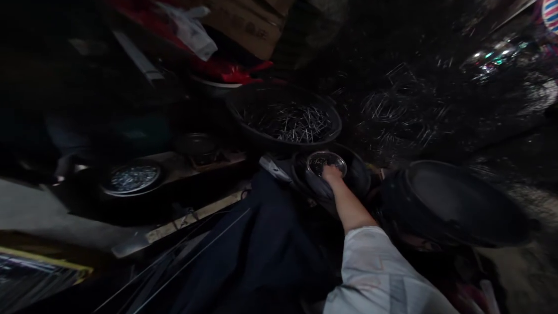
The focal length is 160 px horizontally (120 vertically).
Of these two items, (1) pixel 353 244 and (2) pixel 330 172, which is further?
(2) pixel 330 172

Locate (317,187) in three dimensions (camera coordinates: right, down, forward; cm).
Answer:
(17.4, 17.5, 68.3)

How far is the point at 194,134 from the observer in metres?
0.81

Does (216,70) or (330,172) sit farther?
(216,70)

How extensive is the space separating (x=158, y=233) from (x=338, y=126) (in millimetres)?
971

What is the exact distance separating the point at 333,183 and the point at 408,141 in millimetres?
810

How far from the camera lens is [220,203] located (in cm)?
83.3

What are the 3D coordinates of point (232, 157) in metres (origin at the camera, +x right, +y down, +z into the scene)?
(-0.234, -0.001, 0.885)

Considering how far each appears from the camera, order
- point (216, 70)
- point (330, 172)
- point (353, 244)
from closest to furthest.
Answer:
point (353, 244) → point (330, 172) → point (216, 70)

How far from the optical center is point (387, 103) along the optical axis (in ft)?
3.11

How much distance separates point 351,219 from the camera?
37.4 cm

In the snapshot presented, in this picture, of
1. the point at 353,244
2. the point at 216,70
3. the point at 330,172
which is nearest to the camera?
the point at 353,244

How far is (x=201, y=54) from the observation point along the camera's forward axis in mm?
526

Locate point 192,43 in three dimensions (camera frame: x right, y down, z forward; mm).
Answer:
(-253, -449, 501)

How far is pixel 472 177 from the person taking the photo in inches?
21.57

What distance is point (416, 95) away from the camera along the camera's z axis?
985 millimetres

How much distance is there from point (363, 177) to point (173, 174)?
0.87m

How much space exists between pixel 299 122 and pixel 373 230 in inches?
21.42

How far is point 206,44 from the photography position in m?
0.50

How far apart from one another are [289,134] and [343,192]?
35.6 centimetres

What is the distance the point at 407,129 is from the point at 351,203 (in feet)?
3.18

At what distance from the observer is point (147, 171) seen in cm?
75.0
